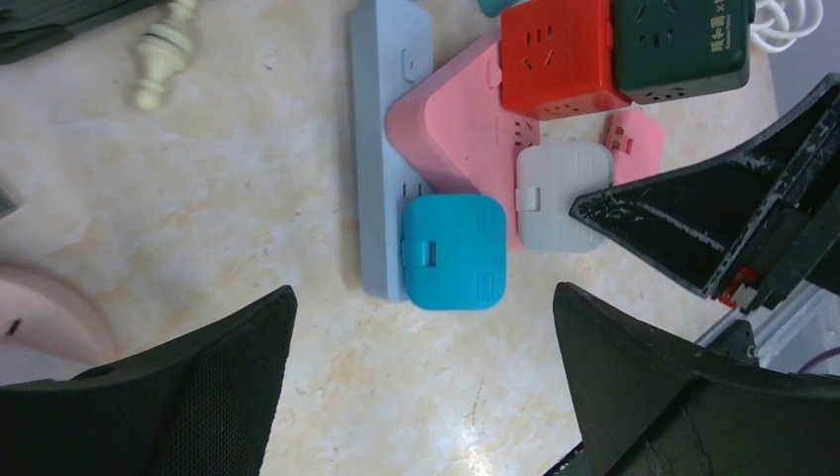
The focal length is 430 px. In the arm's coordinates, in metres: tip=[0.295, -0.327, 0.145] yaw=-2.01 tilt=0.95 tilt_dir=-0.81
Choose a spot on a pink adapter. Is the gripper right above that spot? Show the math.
Pink adapter: at (456, 134)
Going straight down, the gripper lands at: (331, 266)
Offset right in the image ≈ 0.051 m
Offset up in the image ≈ 0.073 m
Image right, in the arm's axes = (cos(yaw), sin(yaw)) = (cos(-2.01), sin(-2.01)) = (-0.425, -0.905)
Image up, in the arm's axes = (-sin(yaw), cos(yaw)) = (0.905, -0.425)
Move = offset right × image right + offset up × image up = 0.051 × (-0.425, -0.905) + 0.073 × (0.905, -0.425) = (0.044, -0.077) m
Target = tip + move = (0.295, -0.327) + (0.044, -0.077) = (0.339, -0.404) m
Length of the move = √(0.044² + (-0.077)²) = 0.089 m
Lined up (within 0.02 m)? 0.089 ≥ 0.02, so no
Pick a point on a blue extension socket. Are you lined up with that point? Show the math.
Blue extension socket: at (453, 227)
Going straight down, the gripper lands at: (331, 266)
Offset right in the image ≈ 0.051 m
Offset up in the image ≈ 0.024 m
Image right, in the arm's axes = (cos(yaw), sin(yaw)) = (cos(-2.01), sin(-2.01)) = (-0.425, -0.905)
Image up, in the arm's axes = (-sin(yaw), cos(yaw)) = (0.905, -0.425)
Move = offset right × image right + offset up × image up = 0.051 × (-0.425, -0.905) + 0.024 × (0.905, -0.425) = (0.000, -0.056) m
Target = tip + move = (0.295, -0.327) + (0.000, -0.056) = (0.295, -0.383) m
Length of the move = √(0.000² + (-0.056)²) = 0.056 m
Lined up (within 0.02 m)? 0.056 ≥ 0.02, so no
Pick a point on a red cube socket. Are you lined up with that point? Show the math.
Red cube socket: at (558, 84)
Going straight down, the gripper lands at: (331, 266)
Offset right in the image ≈ 0.101 m
Offset up in the image ≈ 0.102 m
Image right, in the arm's axes = (cos(yaw), sin(yaw)) = (cos(-2.01), sin(-2.01)) = (-0.425, -0.905)
Image up, in the arm's axes = (-sin(yaw), cos(yaw)) = (0.905, -0.425)
Move = offset right × image right + offset up × image up = 0.101 × (-0.425, -0.905) + 0.102 × (0.905, -0.425) = (0.049, -0.135) m
Target = tip + move = (0.295, -0.327) + (0.049, -0.135) = (0.344, -0.462) m
Length of the move = √(0.049² + (-0.135)²) = 0.144 m
Lined up (within 0.02 m)? 0.144 ≥ 0.02, so no
